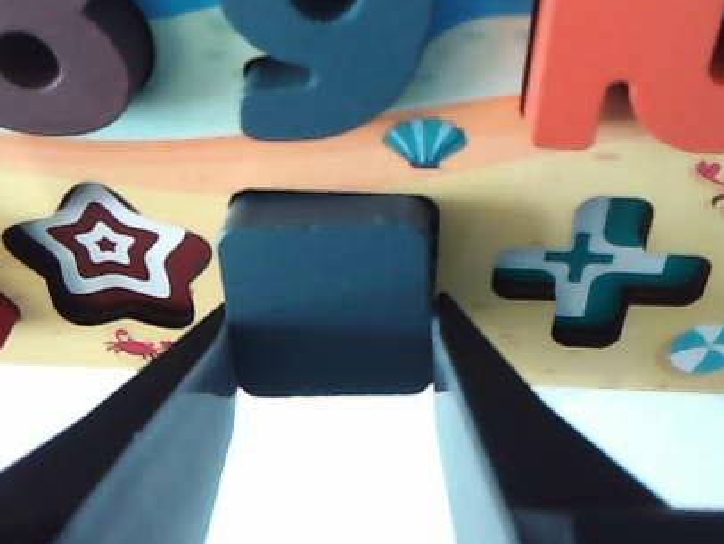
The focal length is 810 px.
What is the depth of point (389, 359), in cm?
12.6
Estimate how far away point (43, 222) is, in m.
0.138
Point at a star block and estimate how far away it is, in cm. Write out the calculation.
Position in the image: (111, 263)
Edge pixels: (26, 221), (193, 309)
Size in the image = sqrt((193 - 26)^2 + (309 - 221)^2) = 189 px
True size: about 3.2 cm
Depth = focal length * true size / size in the image = 810 * 3.2 / 189 = 13.7 cm
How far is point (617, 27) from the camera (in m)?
0.099
